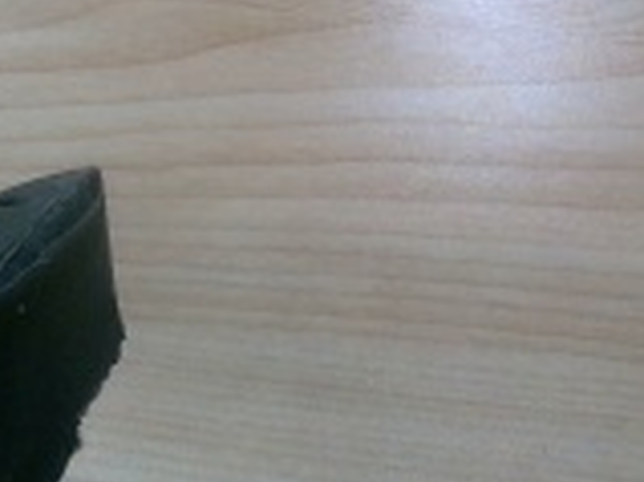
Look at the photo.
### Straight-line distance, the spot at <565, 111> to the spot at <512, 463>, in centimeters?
~7.9cm

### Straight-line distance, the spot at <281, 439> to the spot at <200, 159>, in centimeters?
~6.0cm

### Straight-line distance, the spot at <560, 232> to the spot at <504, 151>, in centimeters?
~2.2cm

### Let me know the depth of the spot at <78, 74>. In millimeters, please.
Looks like 184mm.

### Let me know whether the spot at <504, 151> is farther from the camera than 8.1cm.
yes

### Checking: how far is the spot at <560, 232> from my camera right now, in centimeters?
Roughly 15.4cm from the viewpoint.

